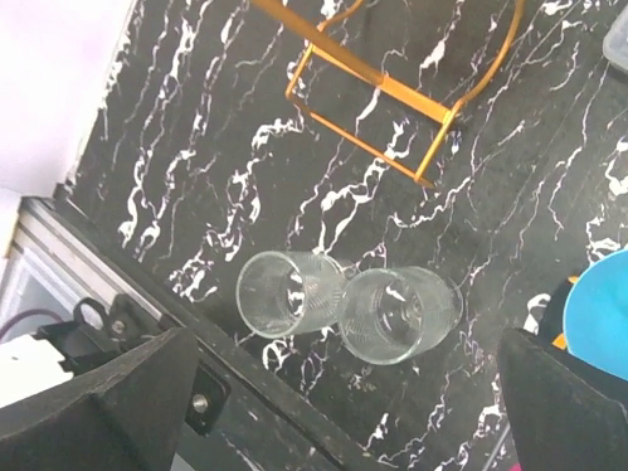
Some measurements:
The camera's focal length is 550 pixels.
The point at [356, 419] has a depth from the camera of 51 centimetres.
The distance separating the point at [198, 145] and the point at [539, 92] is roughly 36 centimetres.
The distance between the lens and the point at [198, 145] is 62 centimetres.
